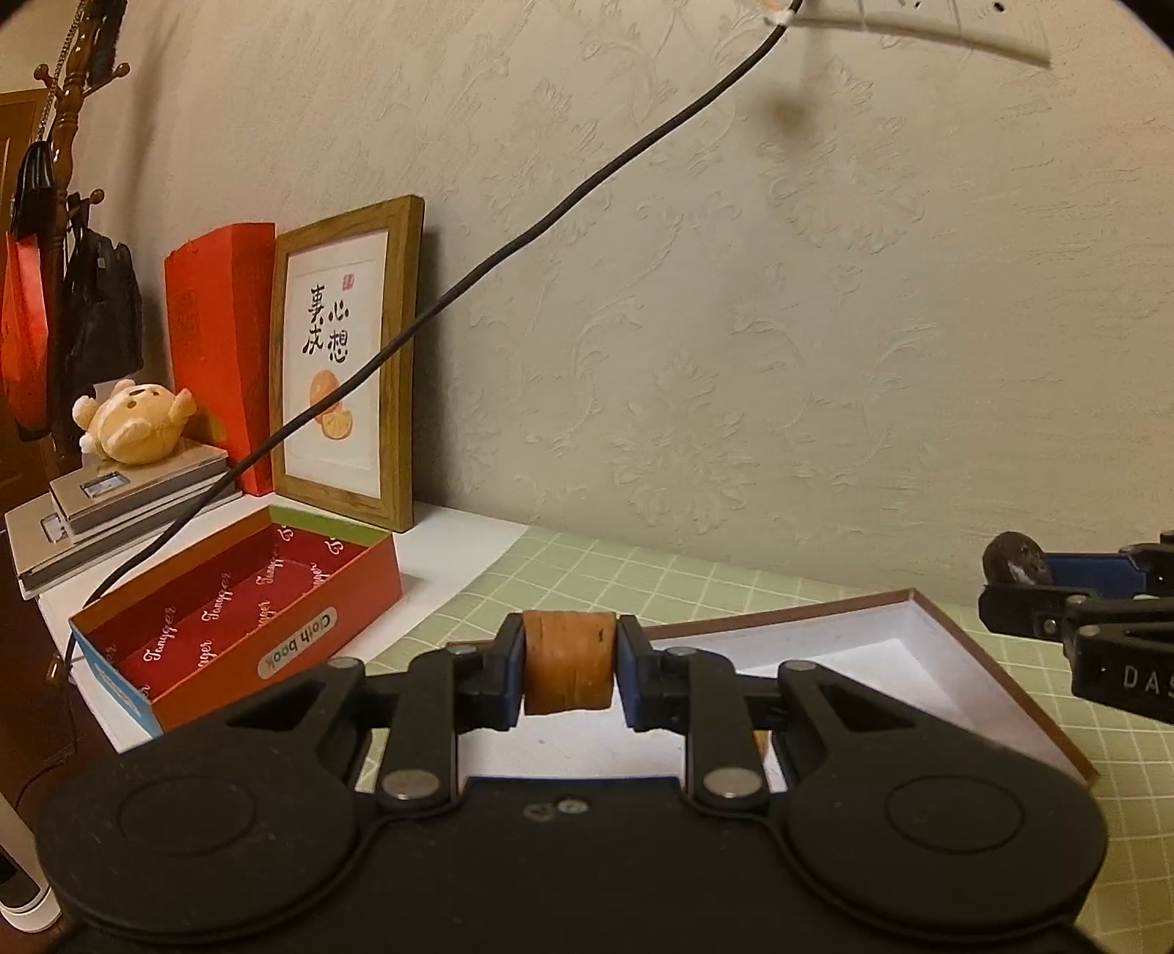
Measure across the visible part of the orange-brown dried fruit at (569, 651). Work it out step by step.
True size ≈ 2.6 cm
Endpoints: (569, 611), (569, 711)
Size in the image = 711 − 611 = 100 px
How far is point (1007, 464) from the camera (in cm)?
35.2
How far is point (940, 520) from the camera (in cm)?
39.5
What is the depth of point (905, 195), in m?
0.32
